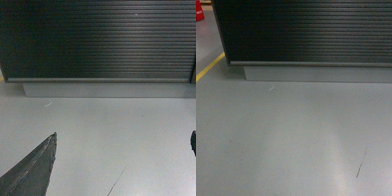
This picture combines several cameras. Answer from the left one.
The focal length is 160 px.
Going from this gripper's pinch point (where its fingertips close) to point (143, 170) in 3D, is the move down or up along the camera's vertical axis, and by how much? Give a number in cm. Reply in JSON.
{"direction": "down", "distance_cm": 30.6}

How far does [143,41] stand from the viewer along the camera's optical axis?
1030 mm

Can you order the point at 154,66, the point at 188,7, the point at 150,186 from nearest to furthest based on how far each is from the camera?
the point at 150,186, the point at 188,7, the point at 154,66

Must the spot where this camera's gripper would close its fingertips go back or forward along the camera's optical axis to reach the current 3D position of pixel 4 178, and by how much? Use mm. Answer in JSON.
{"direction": "back", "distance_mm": 32}

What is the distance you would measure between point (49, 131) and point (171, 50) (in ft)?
3.01

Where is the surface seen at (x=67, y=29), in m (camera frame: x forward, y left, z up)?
(1.042, 0.189, 0.431)

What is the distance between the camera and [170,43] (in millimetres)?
1018

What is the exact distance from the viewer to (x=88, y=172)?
2.422 ft

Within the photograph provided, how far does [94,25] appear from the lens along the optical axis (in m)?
1.02

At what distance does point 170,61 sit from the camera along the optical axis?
1069mm

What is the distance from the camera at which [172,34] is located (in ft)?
3.25

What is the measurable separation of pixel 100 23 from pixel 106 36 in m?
0.08

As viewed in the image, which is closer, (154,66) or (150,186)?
(150,186)

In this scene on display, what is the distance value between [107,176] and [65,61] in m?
0.79

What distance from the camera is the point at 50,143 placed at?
9.0cm

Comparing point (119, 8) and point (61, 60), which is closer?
point (119, 8)

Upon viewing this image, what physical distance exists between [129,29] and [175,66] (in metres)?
0.39

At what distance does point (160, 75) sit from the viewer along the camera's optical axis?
1.12 m

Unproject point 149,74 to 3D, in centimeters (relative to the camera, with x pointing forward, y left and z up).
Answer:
(112.7, -35.7, 16.4)

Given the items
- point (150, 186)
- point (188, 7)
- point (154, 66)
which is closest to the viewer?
point (150, 186)

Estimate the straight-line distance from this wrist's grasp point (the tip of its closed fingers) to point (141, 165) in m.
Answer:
0.74

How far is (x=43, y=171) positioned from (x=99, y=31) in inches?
41.33

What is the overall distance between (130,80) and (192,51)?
0.43 meters

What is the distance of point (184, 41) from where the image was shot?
100.2 centimetres

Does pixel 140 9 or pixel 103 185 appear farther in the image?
pixel 140 9

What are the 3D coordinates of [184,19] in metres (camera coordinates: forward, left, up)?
(0.947, -0.508, 0.466)

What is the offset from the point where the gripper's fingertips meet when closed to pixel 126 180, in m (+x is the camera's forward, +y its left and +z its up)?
(0.594, -0.110, -0.332)
